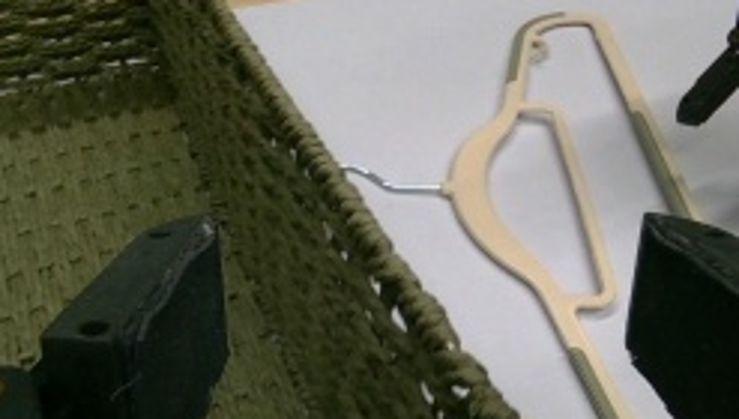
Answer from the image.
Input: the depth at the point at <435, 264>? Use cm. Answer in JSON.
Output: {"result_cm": 30.8}
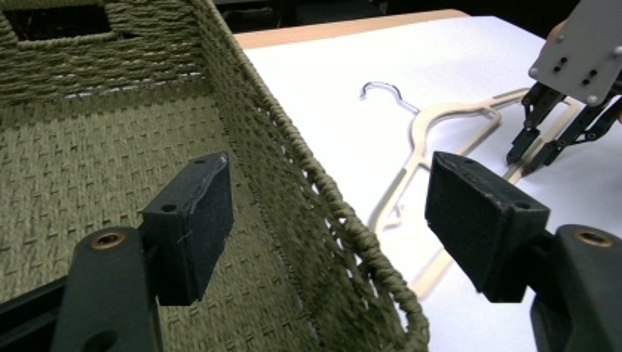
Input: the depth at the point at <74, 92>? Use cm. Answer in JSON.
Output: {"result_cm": 35.4}
